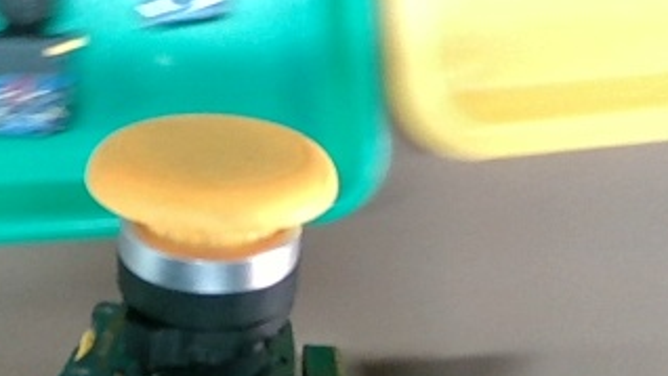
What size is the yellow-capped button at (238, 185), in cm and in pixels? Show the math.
True size: about 4.1 cm
Endpoints: (89, 185), (337, 185)
Size in pixels = 337 - 89 = 248 px
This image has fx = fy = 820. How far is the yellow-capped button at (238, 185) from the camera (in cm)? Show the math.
Distance = focal length * true size / size in pixels = 820 * 4.1 / 248 = 13.6 cm
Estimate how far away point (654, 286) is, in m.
0.380
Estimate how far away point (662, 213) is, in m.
0.376
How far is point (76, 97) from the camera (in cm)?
35.9
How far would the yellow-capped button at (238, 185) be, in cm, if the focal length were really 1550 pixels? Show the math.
Distance = focal length * true size / size in pixels = 1550 * 4.1 / 248 = 25.6 cm
